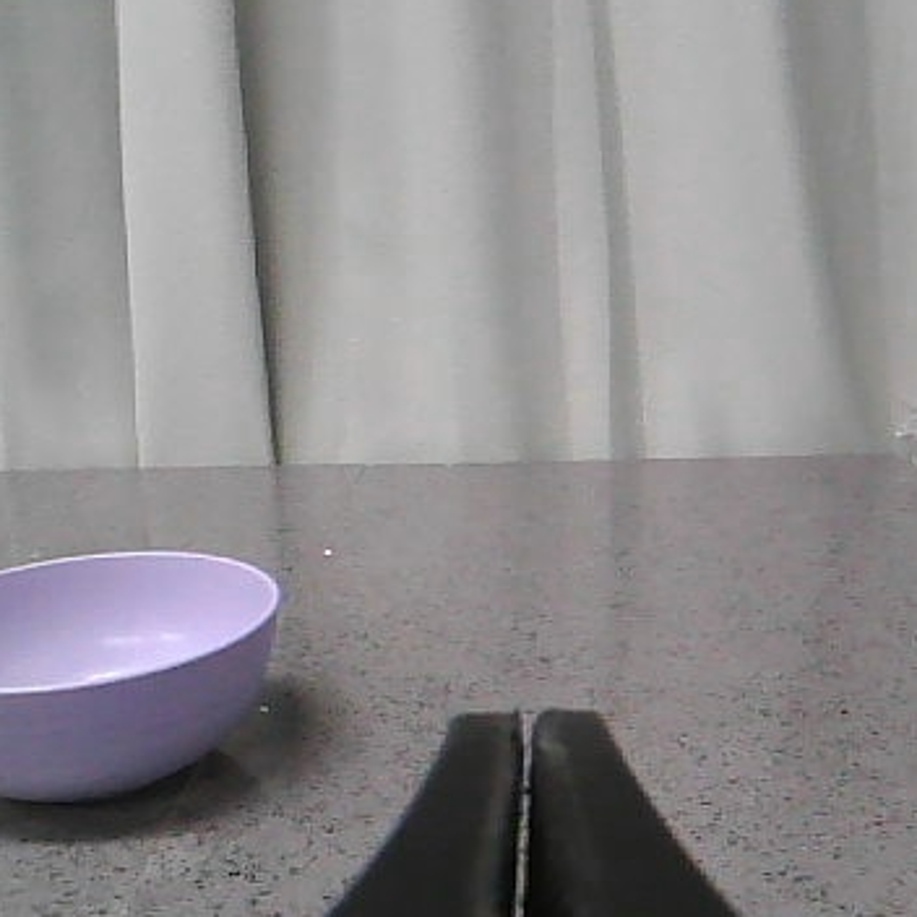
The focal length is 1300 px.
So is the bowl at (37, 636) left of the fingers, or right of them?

left

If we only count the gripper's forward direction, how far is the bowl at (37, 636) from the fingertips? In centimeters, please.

33.9 cm

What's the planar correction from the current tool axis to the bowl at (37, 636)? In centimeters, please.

left: 18.2 cm and down: 15.9 cm

